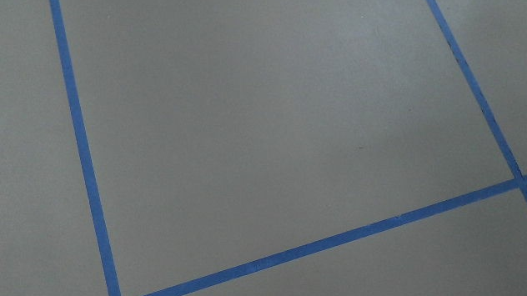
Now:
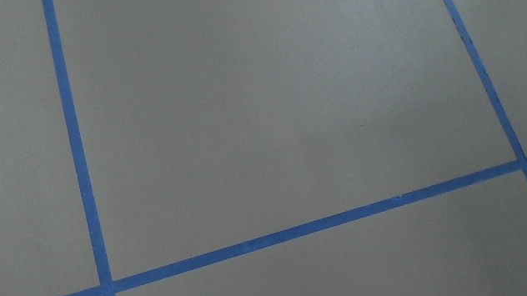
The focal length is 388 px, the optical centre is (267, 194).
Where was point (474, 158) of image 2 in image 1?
[471, 178]
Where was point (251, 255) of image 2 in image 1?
[256, 275]
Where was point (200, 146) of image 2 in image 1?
[206, 170]
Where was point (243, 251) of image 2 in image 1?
[247, 271]
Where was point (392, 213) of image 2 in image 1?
[392, 232]
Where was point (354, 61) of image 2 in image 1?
[353, 85]
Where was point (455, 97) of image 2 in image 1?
[452, 118]
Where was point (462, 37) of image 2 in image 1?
[458, 61]
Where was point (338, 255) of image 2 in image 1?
[340, 274]
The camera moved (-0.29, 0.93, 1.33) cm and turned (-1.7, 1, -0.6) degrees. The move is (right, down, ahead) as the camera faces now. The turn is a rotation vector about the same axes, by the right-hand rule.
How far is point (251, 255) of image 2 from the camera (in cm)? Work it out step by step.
Match in image 1: (256, 275)
Lens distortion: small
With the camera's turn undone = (256, 275) rotated by (1.7, -1, 0.6) degrees = (249, 263)
Disparity in y = 263 - 255 = 8 px, too small to triangulate
Depth ~ 33.5 cm
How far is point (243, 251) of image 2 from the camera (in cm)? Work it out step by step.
Match in image 1: (247, 271)
Lens distortion: small
With the camera's turn undone = (247, 271) rotated by (1.7, -1, 0.6) degrees = (240, 259)
Disparity in y = 259 - 251 = 8 px, too small to triangulate
Depth ~ 33.5 cm
